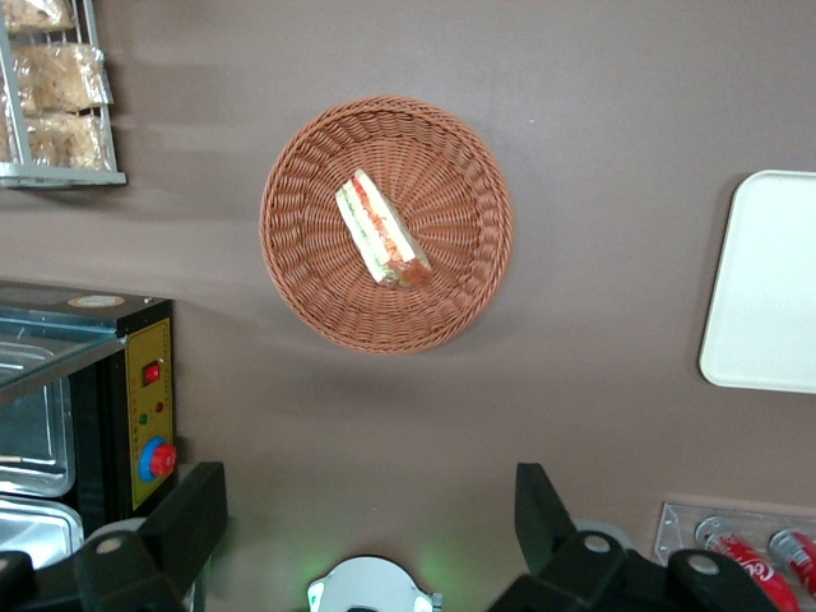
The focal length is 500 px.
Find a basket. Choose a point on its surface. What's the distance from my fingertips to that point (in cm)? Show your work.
Where the fingertips would meet: pixel (374, 471), depth ≈ 16.3 cm
Basket: pixel (435, 168), depth ≈ 58.9 cm
Forward = object depth - fingertip depth = 58.9 - 16.3 = 42.6 cm
Right of the fingertips ≈ 4.1 cm
Down from the fingertips ≈ -22.3 cm
Distance = √(forward² + right² + down²) = √(42.6² + 4.1² + (-22.3)²) = 48.3 cm
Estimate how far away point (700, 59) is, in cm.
55.3
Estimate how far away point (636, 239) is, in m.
0.603
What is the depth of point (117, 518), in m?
0.602
